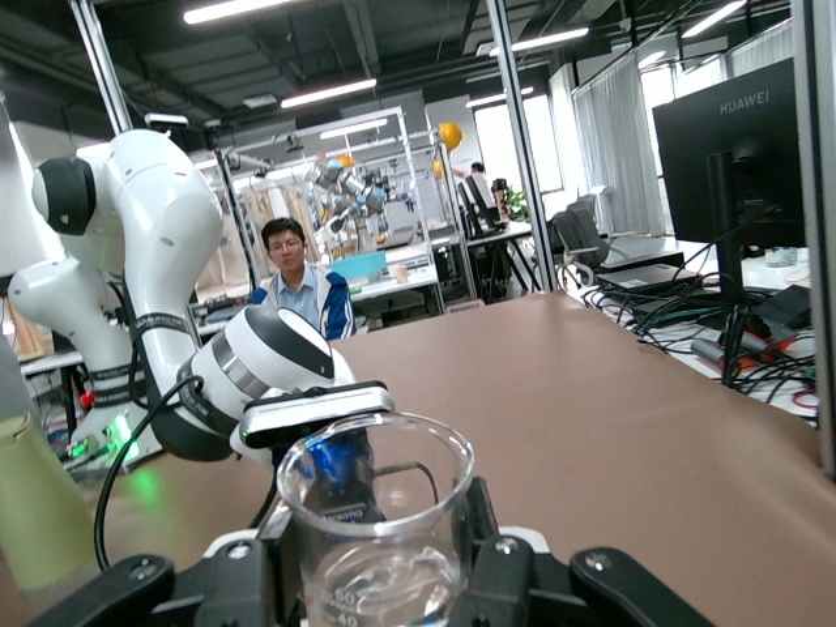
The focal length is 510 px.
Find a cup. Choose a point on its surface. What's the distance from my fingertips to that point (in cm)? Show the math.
Where the fingertips would meet: pixel (387, 499), depth ≈ 16.4 cm
Cup: pixel (372, 489), depth ≈ 16.2 cm
Ahead = object depth − fingertip depth = 16.2 − 16.4 = -0.2 cm
Right of the fingertips ≈ -0.5 cm
Down from the fingertips ≈ -0.4 cm
Total distance = √(ahead² + right² + down²) = √((-0.2)² + (-0.5)² + (-0.4)²) = 0.7 cm
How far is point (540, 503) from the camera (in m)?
0.55
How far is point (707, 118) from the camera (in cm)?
96.7
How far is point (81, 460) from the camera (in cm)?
89.7
